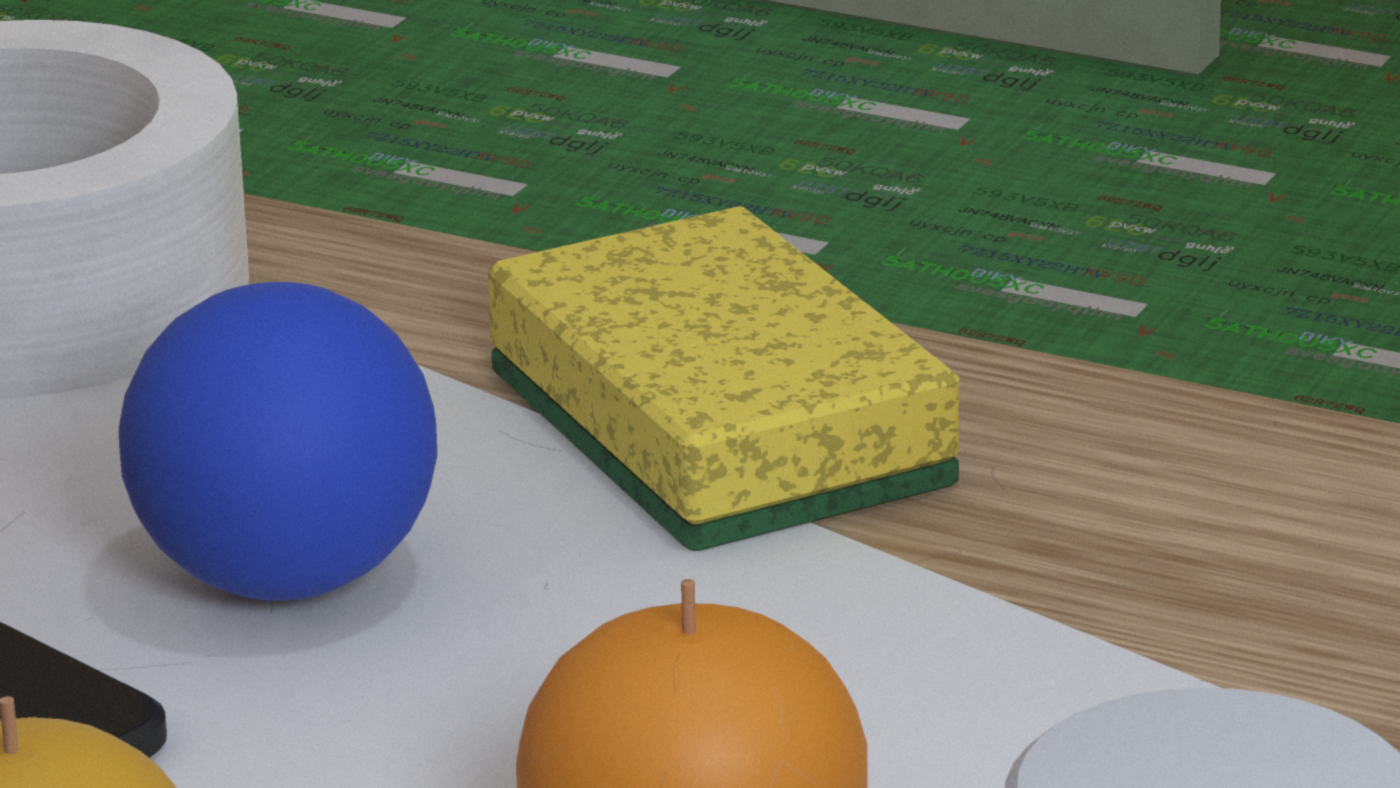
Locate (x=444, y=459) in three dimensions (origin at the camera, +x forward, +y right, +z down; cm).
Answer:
(109.6, -5.7, 1.5)

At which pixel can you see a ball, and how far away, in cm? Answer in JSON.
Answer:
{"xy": [277, 441], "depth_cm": 99.9}

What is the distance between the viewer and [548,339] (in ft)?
3.605

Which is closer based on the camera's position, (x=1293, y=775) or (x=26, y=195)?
(x=1293, y=775)

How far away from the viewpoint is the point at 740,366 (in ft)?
3.519

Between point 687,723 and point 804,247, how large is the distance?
1.786 metres

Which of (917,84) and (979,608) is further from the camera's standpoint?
(917,84)

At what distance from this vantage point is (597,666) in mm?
897

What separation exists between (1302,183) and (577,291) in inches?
65.33

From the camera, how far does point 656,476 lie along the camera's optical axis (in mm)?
1060

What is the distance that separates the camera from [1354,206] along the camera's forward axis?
269.6cm

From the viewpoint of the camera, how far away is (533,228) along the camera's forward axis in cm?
269.2

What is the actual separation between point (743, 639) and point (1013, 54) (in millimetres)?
2024

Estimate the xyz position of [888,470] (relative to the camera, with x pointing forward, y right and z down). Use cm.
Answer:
(106.9, 4.1, 1.7)

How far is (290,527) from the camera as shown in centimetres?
100.4

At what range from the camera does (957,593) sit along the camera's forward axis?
3.399 ft

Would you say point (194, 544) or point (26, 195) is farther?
point (26, 195)

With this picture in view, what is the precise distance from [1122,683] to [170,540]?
0.649ft
